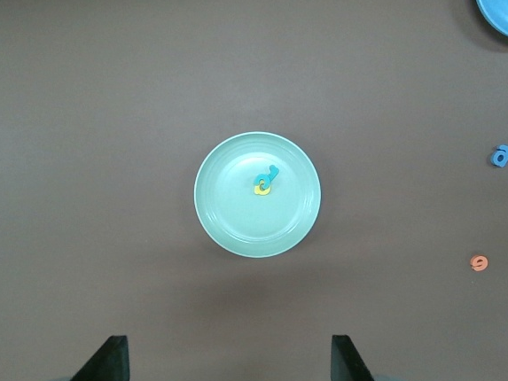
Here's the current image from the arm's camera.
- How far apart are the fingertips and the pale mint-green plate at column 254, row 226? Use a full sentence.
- The distance separating the pale mint-green plate at column 254, row 226 from the fingertips is 398 millimetres.
